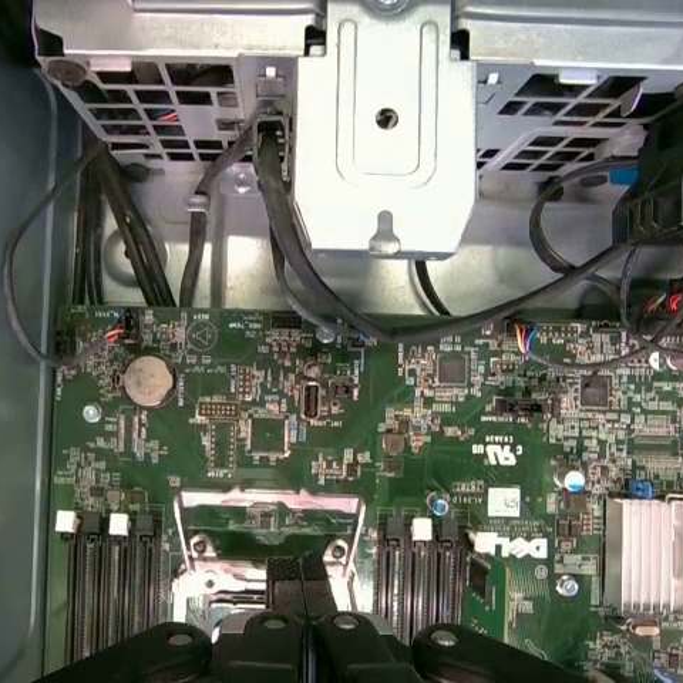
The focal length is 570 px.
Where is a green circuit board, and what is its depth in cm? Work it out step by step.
Position in the image: (379, 444)
Edge pixels: (52, 488), (609, 498)
Size in the image = sqrt((609 - 52)**2 + (498 - 488)**2) = 557 px
Actual size ~ 22.7 cm
Depth = focal length * actual size / size in the image = 570 * 22.7 / 557 = 23.2 cm
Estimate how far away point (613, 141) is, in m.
0.201
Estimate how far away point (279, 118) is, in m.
0.170
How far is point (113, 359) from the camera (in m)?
0.231
